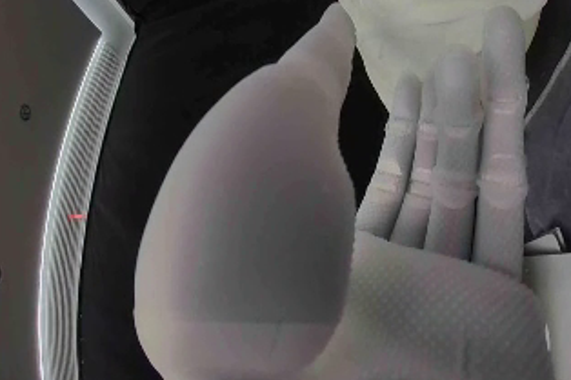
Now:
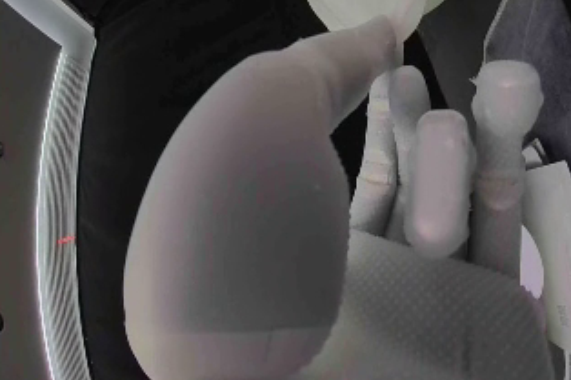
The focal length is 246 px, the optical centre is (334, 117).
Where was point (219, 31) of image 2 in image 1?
[256, 57]
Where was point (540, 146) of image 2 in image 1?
[561, 235]
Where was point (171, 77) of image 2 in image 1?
[204, 90]
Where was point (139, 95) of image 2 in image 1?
[169, 99]
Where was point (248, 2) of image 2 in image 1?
[287, 35]
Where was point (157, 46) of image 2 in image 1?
[193, 56]
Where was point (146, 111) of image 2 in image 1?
[174, 117]
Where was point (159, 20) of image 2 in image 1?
[198, 32]
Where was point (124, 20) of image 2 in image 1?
[164, 24]
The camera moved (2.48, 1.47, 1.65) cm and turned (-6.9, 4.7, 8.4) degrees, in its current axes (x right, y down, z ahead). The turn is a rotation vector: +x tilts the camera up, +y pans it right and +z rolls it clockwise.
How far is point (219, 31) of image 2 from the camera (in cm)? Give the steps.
In image 1: (256, 57)
Lens distortion: too large to triangulate
Depth by eye ≈ 84.1 cm
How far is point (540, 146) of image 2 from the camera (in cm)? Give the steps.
In image 1: (561, 235)
Lens distortion: too large to triangulate
Depth by eye ≈ 15.3 cm
